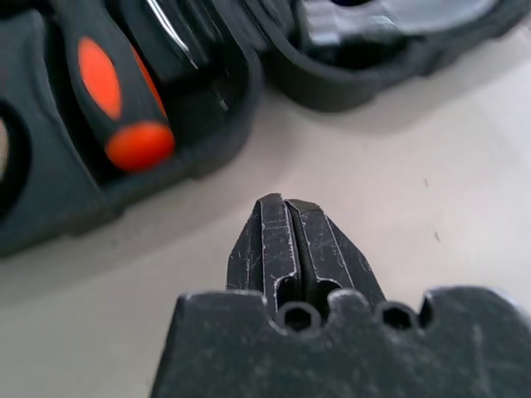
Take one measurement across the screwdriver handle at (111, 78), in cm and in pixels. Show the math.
Real size ≈ 2.6 cm
Opposite edges: (75, 96), (142, 63)
Size in pixels = √((142 − 75)² + (96 − 63)²) = 75 px
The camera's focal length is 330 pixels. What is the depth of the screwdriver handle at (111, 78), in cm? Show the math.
Distance = focal length × real size ÷ size in pixels = 330 × 2.6 ÷ 75 = 11.4 cm
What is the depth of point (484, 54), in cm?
16.0
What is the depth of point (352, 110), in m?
0.14
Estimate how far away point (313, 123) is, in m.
0.14
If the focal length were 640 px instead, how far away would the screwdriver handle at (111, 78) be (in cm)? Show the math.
Distance = focal length × real size ÷ size in pixels = 640 × 2.6 ÷ 75 = 22.2 cm
